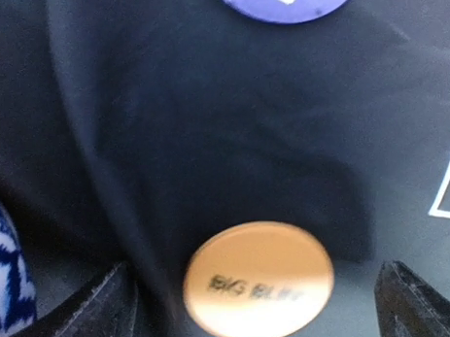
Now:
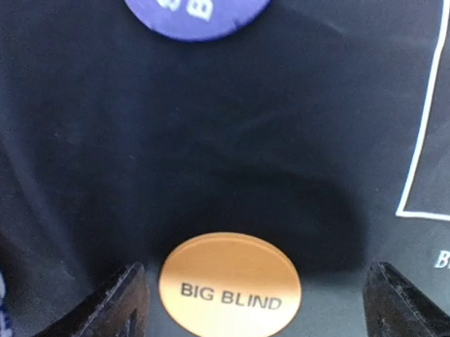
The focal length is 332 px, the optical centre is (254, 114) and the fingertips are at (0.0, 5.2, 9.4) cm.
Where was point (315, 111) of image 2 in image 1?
[372, 106]
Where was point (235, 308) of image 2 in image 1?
[265, 302]
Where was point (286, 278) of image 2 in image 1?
[320, 271]
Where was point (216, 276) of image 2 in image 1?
[252, 268]
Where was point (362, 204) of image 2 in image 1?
[400, 200]
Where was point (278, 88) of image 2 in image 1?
[343, 81]
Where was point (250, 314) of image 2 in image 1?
[279, 308]
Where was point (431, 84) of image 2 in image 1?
out of view
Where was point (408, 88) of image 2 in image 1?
out of view
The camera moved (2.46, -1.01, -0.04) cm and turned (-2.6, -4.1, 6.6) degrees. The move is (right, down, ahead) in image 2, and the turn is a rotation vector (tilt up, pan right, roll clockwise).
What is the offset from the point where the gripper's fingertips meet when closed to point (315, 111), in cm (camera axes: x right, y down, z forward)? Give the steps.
Match in image 1: (372, 106)
Lens distortion: small
Corrected for the turn = (372, 106) rotated by (2.6, 4.1, -6.6) degrees = (397, 75)
Shift in x = 397 - 315 = 82 px
Pixels from centre = 397 - 254 = 143 px
Depth = (focal length * move right - pixels from centre * move ahead) / shift = (332 * 2.46 - 143 * (-0.04)) / 82 = (816.72 - (-5.72)) / 82 = 822.44 / 82 = 10.0 cm
Right of the camera = (x - centre x) * depth / focal length = (315 - 254) * 10.0 / 332 = 1.8 cm
Down from the camera = (y - centre y) * depth / focal length = (111 - 114) * 10.0 / 332 = -0.1 cm
Offset = (right, down, depth) - fingertips = (1.8, -0.1, 10.0) - (0.0, 5.2, 9.4) = (1.8, -5.3, 0.6) cm
Between the fingers? no
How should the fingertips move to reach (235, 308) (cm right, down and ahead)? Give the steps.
Match in image 1: (265, 302)
Lens distortion: too large to triangulate
Depth by eye ~ 9.6 cm
Right of the camera ~ -0.6 cm
Down from the camera ~ 6.4 cm
Offset = (right, down, depth) - fingertips = (-0.6, 6.4, 9.6) - (0.0, 5.2, 9.4) = (-0.6, 1.2, 0.2) cm
Between the fingers? maybe
